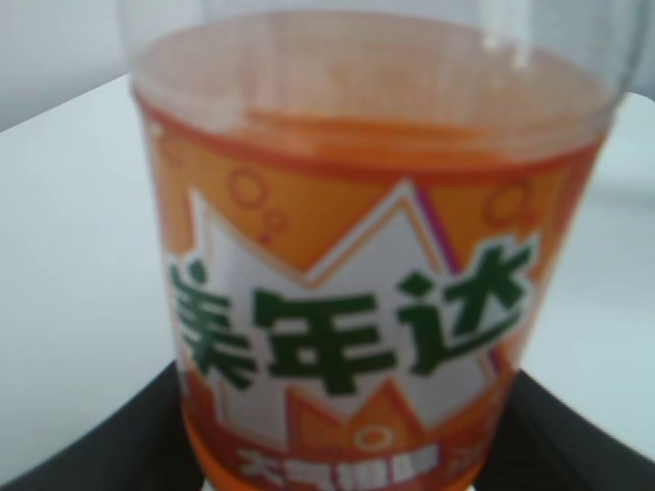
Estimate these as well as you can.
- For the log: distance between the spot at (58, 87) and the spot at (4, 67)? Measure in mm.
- 43 mm
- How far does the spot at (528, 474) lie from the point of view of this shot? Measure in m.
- 0.082 m
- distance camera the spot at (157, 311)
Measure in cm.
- 23.1 cm
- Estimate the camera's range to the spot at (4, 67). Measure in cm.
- 42.3 cm
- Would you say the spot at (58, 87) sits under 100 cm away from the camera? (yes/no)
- Yes
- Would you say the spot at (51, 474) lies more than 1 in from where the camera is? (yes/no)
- Yes
